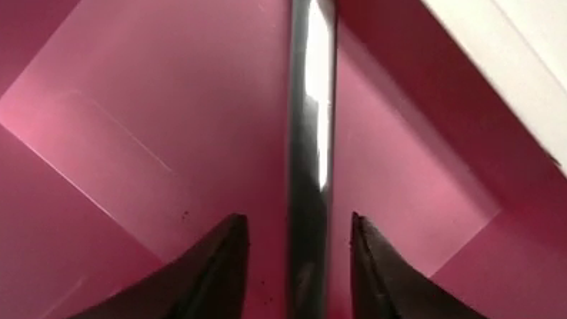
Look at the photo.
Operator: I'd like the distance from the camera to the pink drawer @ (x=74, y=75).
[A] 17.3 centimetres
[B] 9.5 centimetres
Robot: A
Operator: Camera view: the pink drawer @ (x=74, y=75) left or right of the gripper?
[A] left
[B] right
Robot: A
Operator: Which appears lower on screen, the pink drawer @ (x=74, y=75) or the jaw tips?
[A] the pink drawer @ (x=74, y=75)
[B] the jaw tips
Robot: B
